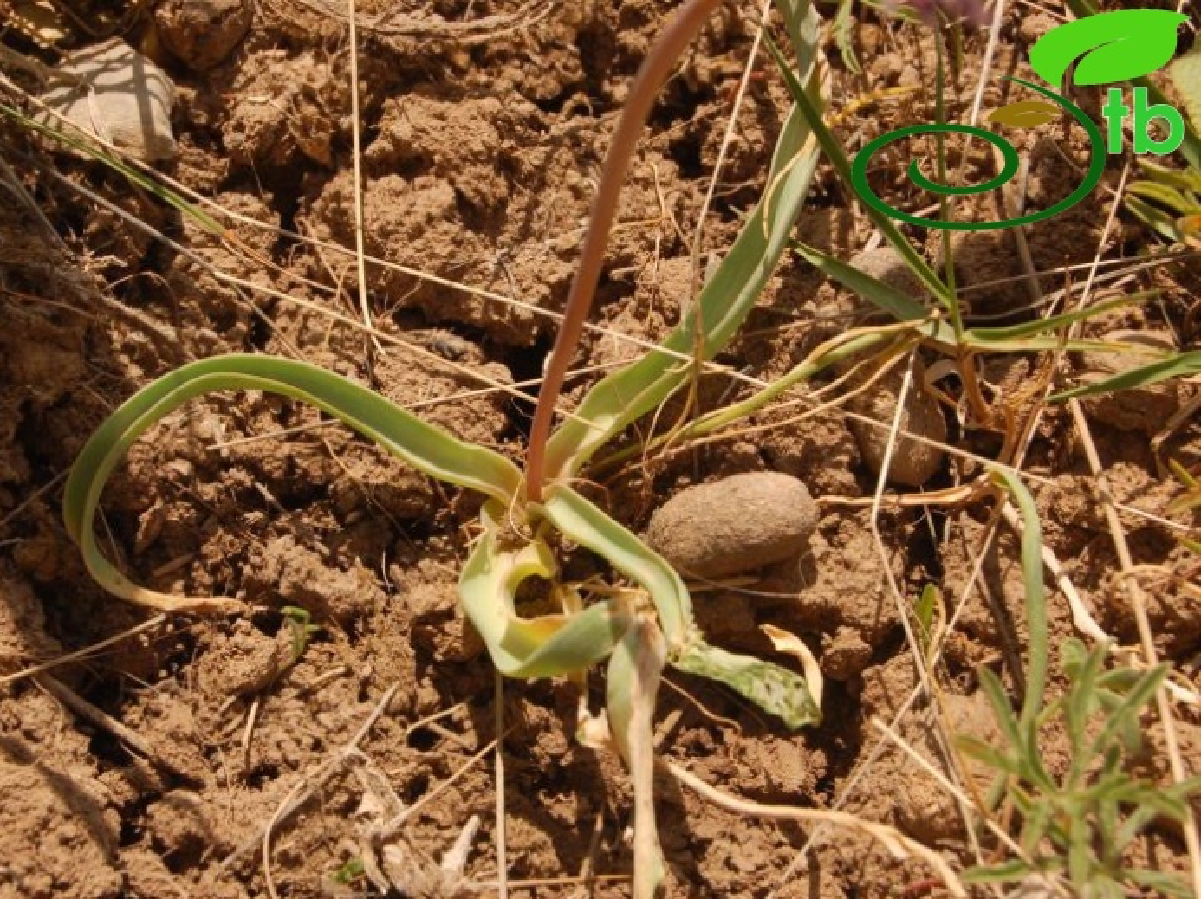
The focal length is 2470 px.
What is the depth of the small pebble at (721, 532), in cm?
49.2
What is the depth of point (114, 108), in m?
0.526
